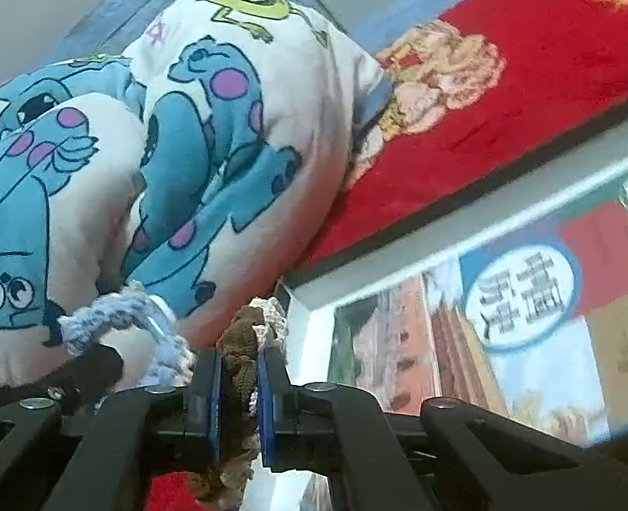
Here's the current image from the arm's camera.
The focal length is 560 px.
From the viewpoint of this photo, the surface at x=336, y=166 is 0.572 metres away.
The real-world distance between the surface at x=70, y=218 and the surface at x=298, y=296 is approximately 0.232 metres.
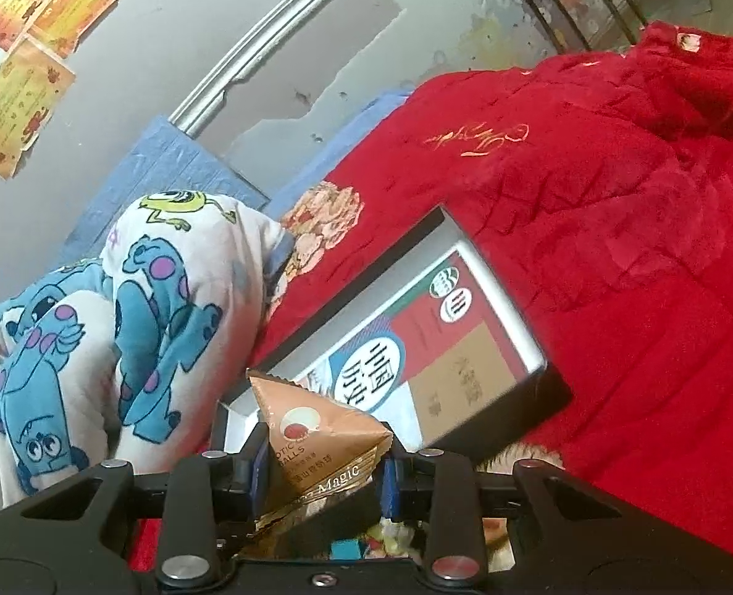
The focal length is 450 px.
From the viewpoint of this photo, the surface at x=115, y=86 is 1.062 metres away.
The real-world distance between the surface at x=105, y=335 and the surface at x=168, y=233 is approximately 0.169 metres.
